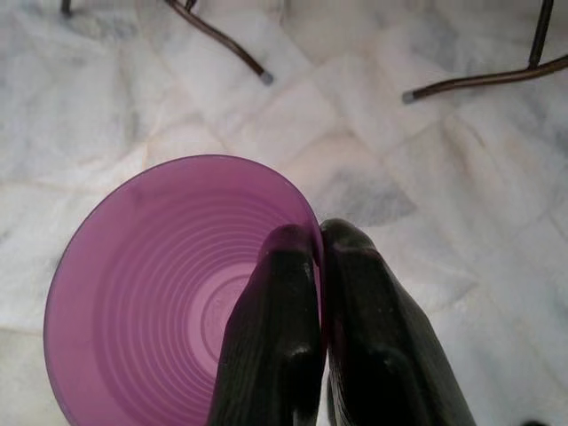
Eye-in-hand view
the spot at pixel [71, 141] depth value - 88cm
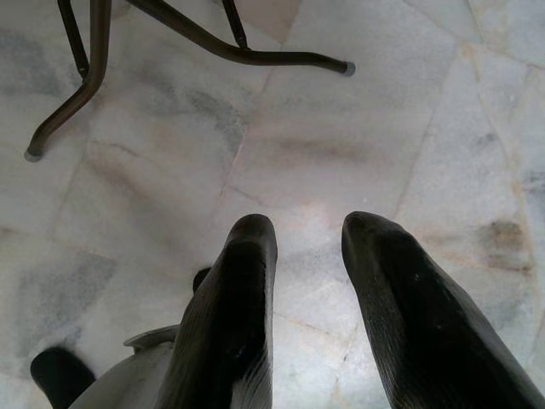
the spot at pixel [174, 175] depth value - 66cm
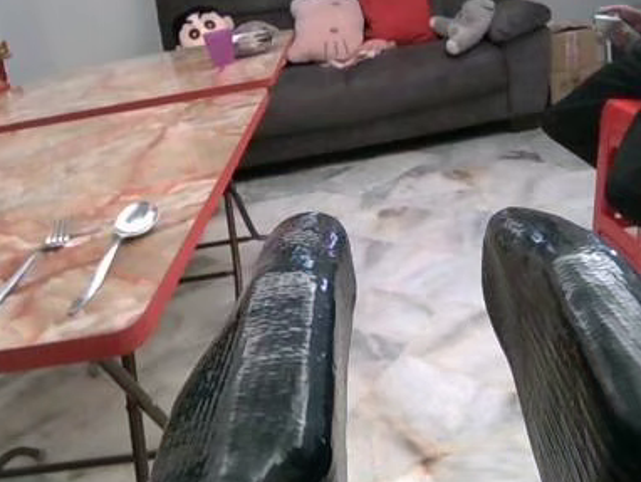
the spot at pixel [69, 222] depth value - 71cm
